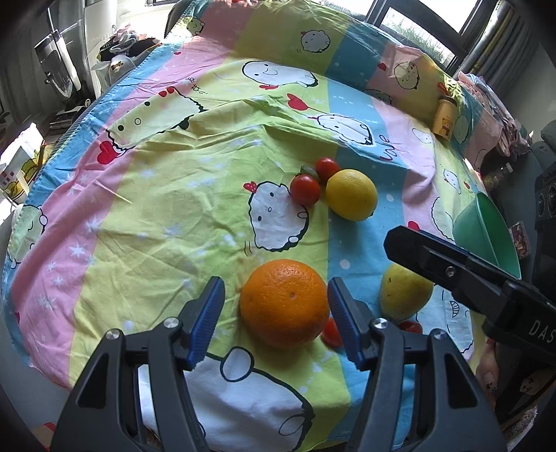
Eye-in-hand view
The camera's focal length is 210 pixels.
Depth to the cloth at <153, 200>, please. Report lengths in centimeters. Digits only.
18.5
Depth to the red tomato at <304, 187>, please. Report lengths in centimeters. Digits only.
21.1
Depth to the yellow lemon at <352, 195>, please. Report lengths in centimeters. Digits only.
19.6
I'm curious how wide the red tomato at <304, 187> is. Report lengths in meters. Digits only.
0.032
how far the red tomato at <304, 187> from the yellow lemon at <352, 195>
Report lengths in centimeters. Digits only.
4.9
